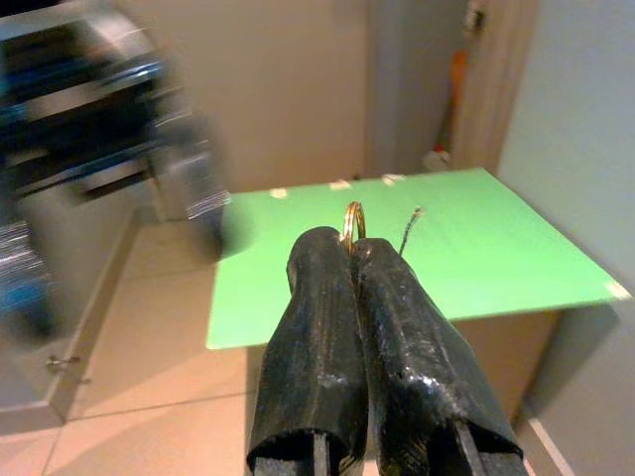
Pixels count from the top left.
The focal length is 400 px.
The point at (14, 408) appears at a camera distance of 928 mm.
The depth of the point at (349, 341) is 63 mm.
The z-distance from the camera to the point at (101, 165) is 139 mm.
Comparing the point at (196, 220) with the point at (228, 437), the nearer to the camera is the point at (196, 220).
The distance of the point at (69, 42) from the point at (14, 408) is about 1134 mm.
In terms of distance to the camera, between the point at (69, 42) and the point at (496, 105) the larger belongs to the point at (496, 105).
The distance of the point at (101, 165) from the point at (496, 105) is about 1141 mm.
